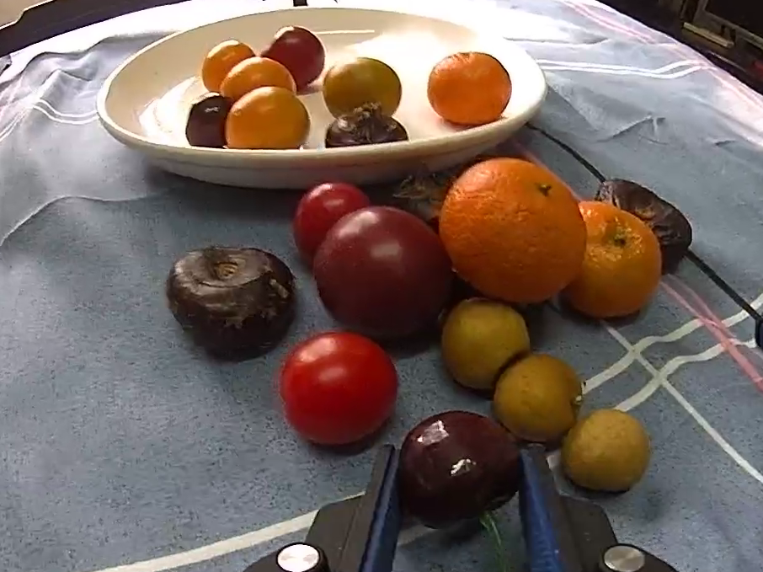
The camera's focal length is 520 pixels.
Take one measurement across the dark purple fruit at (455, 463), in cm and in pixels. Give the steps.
Physical size ≈ 2.5 cm
Edges: (443, 413), (470, 519)
Size in pixels = √((470 − 443)² + (519 − 413)²) = 109 px
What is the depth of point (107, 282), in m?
0.160
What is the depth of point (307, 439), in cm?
12.8
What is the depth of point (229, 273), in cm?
14.9
